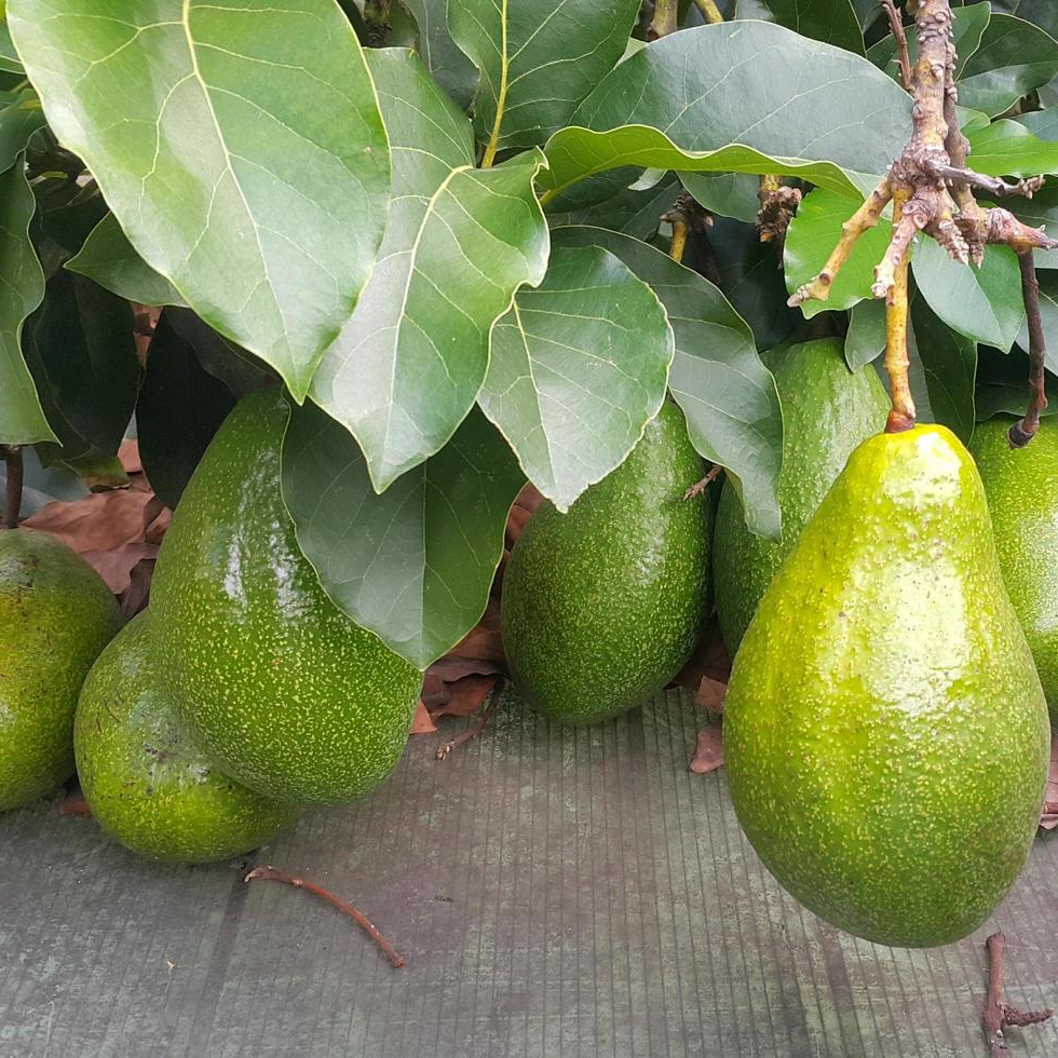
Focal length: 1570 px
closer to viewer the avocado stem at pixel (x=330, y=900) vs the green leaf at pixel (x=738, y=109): the green leaf
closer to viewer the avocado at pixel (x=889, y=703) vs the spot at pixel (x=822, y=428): the avocado at pixel (x=889, y=703)
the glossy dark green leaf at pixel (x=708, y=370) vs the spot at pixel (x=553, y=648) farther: the spot at pixel (x=553, y=648)
